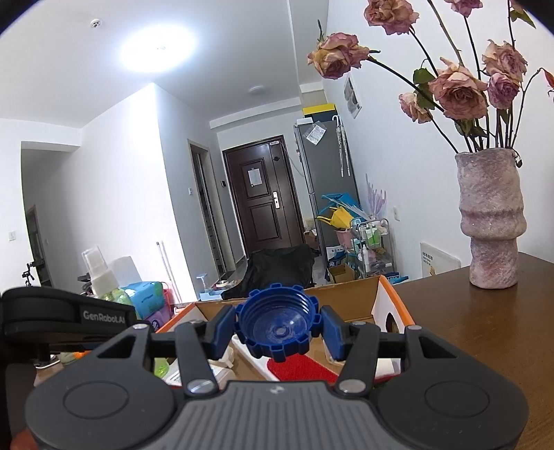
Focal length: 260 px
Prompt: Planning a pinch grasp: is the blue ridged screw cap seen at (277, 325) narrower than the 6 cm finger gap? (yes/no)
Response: yes

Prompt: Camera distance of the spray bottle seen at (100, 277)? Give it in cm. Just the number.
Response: 17.3

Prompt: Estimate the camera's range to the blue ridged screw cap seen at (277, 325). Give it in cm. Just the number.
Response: 14.2

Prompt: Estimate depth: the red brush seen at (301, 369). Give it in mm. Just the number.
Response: 260

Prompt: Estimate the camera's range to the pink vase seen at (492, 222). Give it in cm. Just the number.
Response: 30.5

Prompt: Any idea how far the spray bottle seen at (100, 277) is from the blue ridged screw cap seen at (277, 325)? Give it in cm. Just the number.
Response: 14.8

